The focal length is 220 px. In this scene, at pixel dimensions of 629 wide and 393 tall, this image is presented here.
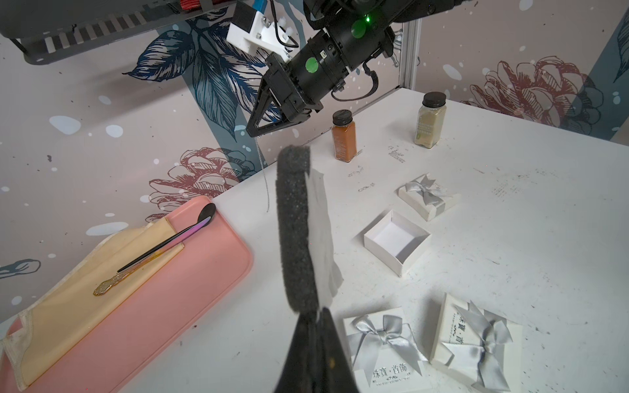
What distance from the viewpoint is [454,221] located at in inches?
14.79

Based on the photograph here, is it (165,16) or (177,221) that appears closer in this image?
(165,16)

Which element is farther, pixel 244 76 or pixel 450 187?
pixel 244 76

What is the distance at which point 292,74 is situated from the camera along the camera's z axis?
25.9 centimetres

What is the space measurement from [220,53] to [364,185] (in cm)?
39.2

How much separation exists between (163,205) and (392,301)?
511mm

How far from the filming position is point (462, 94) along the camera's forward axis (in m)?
0.67

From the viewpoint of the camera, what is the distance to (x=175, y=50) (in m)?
0.41

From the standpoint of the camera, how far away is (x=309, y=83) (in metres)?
0.26

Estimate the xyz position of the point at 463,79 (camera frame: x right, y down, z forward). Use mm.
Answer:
(443, -312, 650)

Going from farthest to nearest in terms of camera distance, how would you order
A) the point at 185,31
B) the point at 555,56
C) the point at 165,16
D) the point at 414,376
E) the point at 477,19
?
the point at 477,19 → the point at 555,56 → the point at 185,31 → the point at 165,16 → the point at 414,376

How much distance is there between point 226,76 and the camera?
1.572 feet

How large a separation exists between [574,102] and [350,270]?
2.058 ft

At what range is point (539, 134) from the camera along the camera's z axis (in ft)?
1.56

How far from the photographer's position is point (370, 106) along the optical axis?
703 millimetres

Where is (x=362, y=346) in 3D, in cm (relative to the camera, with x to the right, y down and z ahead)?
(5.5, 16.0, 24.5)

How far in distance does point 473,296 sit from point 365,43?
0.33 metres

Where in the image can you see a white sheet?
(319,238)
